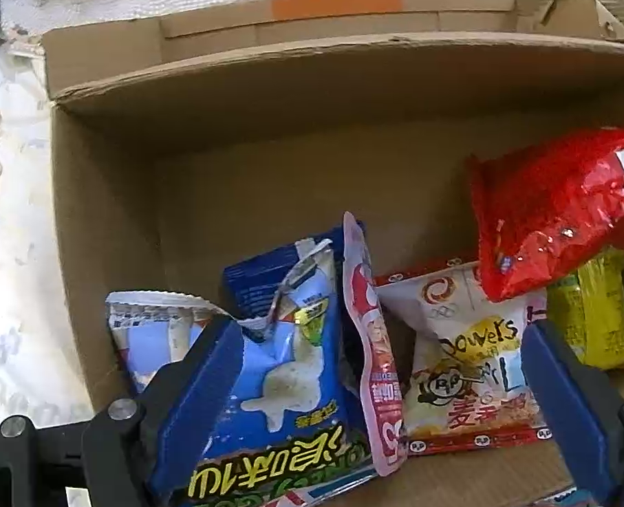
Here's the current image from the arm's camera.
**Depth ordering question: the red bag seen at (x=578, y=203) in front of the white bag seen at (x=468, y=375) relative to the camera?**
Yes.

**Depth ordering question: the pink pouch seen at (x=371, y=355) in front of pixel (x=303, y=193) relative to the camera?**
Yes.

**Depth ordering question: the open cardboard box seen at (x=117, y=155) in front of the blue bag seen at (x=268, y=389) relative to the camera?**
No.

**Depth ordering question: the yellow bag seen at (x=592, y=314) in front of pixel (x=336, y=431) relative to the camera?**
No.

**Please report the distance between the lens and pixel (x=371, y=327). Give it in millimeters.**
172

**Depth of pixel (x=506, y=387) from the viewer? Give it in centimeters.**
16.4

